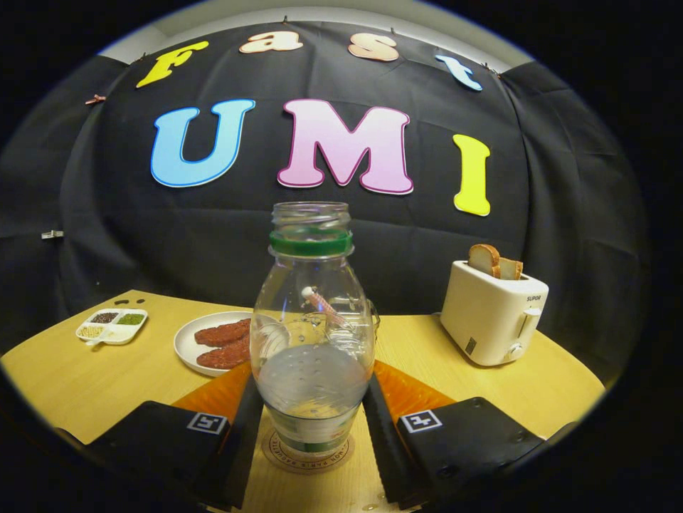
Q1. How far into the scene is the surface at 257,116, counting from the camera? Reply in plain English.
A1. Roughly 468 mm from the viewpoint.

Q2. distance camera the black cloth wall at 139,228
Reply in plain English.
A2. 466 mm, roughly.

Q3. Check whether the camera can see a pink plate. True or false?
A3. false

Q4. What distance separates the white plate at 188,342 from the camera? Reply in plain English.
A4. The depth is 310 mm.

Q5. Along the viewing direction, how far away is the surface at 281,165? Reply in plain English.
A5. It's 499 mm away.

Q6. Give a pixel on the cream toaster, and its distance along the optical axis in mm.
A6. 493,314, 280 mm

